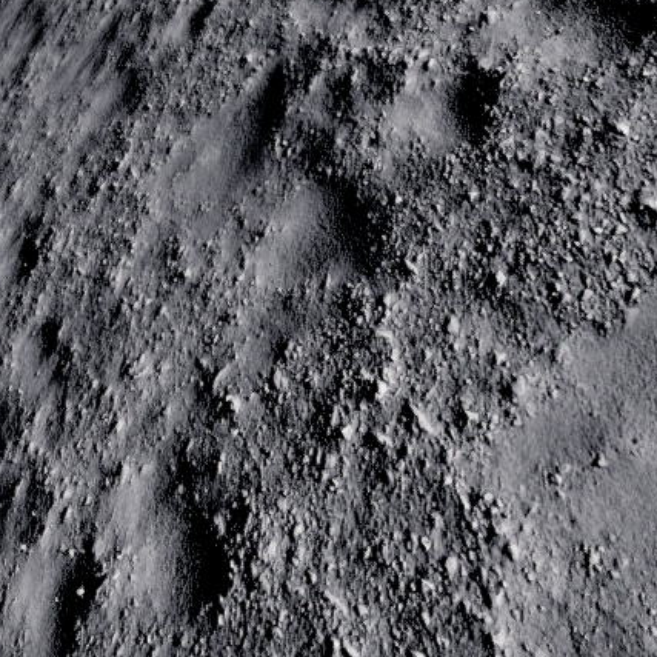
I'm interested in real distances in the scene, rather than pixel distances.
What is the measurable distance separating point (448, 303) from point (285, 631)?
6.12 ft

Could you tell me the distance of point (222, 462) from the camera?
10.4ft

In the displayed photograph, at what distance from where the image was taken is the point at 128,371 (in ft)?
13.1

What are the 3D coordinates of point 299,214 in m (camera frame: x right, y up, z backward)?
(-0.19, 0.84, -3.65)

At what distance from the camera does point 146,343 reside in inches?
158

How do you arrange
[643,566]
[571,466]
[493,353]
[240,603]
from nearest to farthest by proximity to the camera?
[643,566] → [571,466] → [493,353] → [240,603]

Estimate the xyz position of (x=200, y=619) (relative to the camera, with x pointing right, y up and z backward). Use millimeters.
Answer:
(-663, -1562, -2829)

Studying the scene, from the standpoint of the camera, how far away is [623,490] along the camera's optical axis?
193 cm

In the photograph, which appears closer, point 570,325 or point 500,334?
point 570,325

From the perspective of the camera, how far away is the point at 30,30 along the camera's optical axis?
8.91 m

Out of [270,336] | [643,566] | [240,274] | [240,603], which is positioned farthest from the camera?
[240,274]

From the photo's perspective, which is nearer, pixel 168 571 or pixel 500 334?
pixel 500 334

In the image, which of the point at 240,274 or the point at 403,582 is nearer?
the point at 403,582

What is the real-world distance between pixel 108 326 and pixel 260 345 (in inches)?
66.5

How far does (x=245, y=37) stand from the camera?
509 centimetres

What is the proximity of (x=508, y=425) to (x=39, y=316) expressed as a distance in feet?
14.8

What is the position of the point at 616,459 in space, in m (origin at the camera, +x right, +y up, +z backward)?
(1.24, -0.56, -1.99)

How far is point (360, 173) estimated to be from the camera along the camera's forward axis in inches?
137

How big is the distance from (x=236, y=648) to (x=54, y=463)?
2169mm

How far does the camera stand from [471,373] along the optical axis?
2.49 m

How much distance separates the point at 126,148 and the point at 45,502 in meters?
3.52

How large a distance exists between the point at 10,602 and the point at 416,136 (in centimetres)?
419

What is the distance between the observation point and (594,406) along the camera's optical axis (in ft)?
6.91
